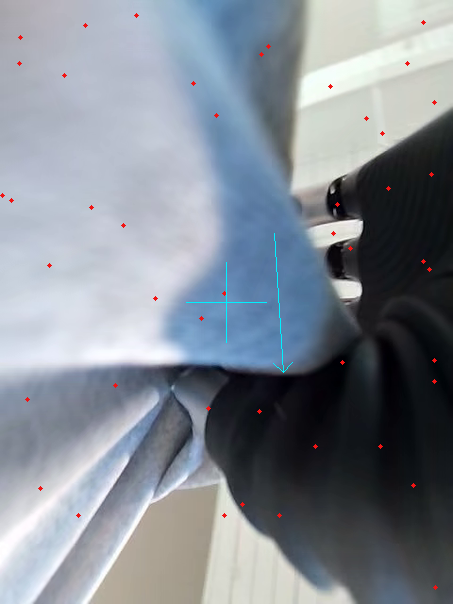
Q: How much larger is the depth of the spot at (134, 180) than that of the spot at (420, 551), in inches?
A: Roughly 0.9 inches
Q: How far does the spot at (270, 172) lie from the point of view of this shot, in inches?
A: Roughly 2.5 inches
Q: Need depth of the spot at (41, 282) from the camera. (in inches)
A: Roughly 2.8 inches
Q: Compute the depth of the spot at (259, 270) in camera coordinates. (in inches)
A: Roughly 2.6 inches
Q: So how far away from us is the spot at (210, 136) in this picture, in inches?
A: Roughly 2.4 inches
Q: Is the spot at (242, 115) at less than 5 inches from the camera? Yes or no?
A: Yes
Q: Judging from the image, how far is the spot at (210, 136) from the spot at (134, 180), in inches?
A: Roughly 0.7 inches
